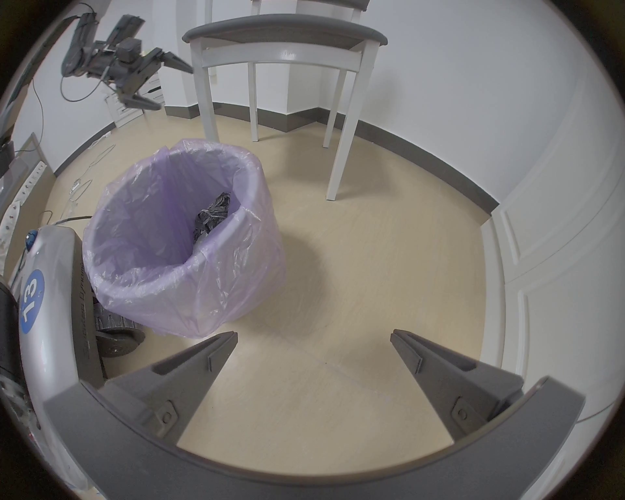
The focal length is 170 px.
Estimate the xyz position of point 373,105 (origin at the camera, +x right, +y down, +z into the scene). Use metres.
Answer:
(0.316, -0.741, 0.666)

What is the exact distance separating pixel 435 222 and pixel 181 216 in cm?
73.9

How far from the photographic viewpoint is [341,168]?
1.350 feet

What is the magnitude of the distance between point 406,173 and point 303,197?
0.543m

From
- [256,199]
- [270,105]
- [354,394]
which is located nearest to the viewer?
[256,199]

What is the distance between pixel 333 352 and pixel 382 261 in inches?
9.93

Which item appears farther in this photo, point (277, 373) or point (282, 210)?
point (282, 210)

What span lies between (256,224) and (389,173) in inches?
28.24

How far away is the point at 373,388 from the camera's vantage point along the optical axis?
26.2cm

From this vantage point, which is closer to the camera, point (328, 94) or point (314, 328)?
point (314, 328)

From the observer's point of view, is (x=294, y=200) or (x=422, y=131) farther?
(x=422, y=131)

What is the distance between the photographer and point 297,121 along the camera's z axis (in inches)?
29.58

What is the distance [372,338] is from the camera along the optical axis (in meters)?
0.316

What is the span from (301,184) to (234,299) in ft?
1.582

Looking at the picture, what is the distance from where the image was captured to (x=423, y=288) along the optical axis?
38.7 centimetres

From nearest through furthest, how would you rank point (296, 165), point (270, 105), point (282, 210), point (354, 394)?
point (354, 394), point (282, 210), point (296, 165), point (270, 105)

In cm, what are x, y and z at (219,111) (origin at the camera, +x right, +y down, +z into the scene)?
(-62.5, -93.7, 84.5)

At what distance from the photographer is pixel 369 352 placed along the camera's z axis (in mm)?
300

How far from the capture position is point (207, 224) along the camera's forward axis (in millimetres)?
245

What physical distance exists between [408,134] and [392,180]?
0.349 metres

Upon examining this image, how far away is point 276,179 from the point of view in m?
0.534

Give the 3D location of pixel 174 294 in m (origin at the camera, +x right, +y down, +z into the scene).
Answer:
(-0.098, 0.031, 0.097)

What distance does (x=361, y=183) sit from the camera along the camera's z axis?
0.582 metres
